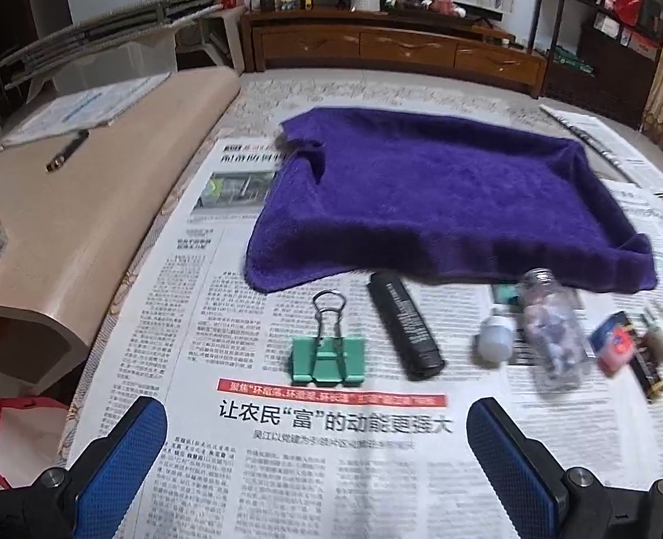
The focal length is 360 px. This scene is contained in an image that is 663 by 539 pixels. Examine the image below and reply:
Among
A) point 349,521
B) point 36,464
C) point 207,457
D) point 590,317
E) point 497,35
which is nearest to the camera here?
point 349,521

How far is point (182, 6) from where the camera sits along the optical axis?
102.3cm

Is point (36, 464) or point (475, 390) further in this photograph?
point (36, 464)

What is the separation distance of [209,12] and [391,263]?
1700 millimetres

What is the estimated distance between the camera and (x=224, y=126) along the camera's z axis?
0.436m

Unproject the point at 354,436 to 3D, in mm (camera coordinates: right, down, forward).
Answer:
(13, 89, 179)

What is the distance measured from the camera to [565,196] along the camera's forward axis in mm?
337

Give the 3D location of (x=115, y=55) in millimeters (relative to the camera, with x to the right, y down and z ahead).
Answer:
(-803, -838, 1012)

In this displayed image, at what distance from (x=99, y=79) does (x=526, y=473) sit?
1671 millimetres

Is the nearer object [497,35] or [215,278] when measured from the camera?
[215,278]

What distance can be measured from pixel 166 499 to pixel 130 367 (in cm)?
9.1

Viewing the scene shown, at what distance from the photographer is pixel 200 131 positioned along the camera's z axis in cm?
39.7

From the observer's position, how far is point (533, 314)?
213 mm

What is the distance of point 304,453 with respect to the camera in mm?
172

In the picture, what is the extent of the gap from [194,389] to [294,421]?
63 millimetres

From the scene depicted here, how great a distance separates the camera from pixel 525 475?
0.220ft

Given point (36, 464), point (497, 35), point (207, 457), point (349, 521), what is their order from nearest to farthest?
point (349, 521) → point (207, 457) → point (36, 464) → point (497, 35)

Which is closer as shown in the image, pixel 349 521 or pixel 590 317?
pixel 349 521

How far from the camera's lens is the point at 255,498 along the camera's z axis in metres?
0.154

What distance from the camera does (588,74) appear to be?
1.715 m

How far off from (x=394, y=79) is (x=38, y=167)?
1.894m

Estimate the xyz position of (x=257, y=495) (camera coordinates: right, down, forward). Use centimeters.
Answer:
(-3.8, 11.5, 15.5)

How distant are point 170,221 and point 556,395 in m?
0.335
